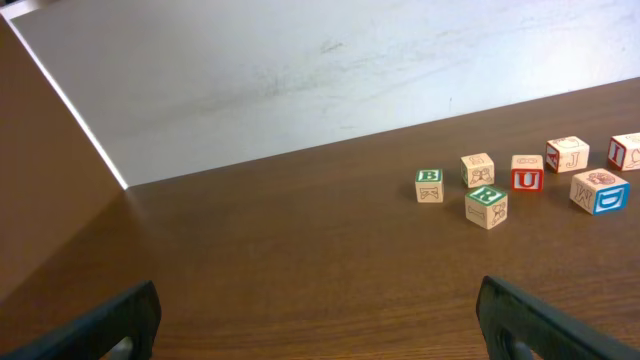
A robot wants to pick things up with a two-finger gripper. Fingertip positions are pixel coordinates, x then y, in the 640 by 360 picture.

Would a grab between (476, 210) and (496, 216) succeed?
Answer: No

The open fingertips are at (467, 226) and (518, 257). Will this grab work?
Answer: No

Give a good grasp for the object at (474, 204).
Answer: [[462, 206], [512, 221]]

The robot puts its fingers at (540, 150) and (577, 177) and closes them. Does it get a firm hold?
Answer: Yes

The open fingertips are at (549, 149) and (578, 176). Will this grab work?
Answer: Yes

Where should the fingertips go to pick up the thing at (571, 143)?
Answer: [[541, 165], [589, 156]]

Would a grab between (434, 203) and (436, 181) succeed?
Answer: Yes

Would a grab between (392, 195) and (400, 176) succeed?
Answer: No

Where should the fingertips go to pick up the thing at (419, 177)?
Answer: [[409, 191], [453, 192]]

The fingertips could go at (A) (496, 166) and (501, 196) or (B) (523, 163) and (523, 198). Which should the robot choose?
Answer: B

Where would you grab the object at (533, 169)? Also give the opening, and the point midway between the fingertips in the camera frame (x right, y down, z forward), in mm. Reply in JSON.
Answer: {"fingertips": [[501, 179], [553, 180]], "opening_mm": 51, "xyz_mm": [237, -1, 372]}

